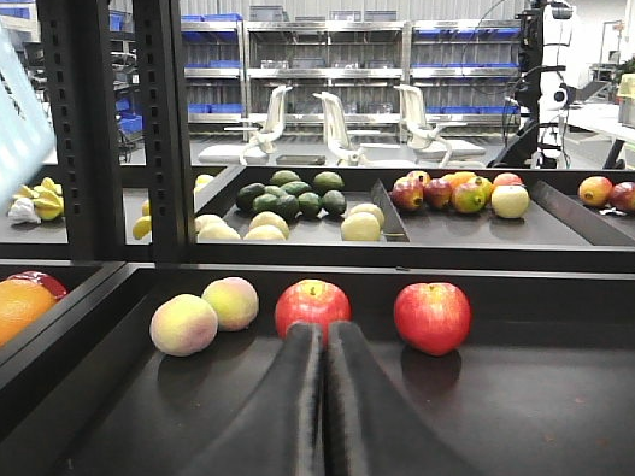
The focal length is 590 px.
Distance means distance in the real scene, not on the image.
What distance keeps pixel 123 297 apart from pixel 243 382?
0.774 ft

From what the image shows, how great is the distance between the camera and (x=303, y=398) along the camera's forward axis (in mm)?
88

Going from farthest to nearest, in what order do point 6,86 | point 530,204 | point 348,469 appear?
point 530,204, point 6,86, point 348,469

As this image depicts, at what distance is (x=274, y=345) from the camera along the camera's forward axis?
78.4cm

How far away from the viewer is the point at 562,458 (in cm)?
56.5

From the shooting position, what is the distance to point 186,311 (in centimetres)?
73.2

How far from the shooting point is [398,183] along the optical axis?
1417 millimetres

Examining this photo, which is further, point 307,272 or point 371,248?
point 371,248

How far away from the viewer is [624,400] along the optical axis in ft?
2.150

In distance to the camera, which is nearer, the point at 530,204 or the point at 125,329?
the point at 125,329

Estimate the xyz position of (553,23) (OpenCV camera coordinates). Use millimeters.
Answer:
(834, -760, 2096)

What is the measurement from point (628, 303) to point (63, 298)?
2.567 ft

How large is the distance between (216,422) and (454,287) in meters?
0.340

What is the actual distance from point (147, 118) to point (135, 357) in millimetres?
330

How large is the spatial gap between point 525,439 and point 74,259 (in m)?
0.681

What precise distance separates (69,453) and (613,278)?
0.701 meters

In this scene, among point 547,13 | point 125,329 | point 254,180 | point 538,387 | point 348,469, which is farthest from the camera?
point 547,13

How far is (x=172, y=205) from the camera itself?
0.882m

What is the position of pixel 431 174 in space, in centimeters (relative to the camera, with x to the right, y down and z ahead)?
(30.2, -16.9, 157.3)

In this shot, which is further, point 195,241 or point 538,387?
point 195,241

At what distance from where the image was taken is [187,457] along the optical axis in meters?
0.572

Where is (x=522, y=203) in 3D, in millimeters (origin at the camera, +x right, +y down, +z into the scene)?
(455, -78, 1327)

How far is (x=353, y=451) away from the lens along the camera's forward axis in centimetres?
7.5
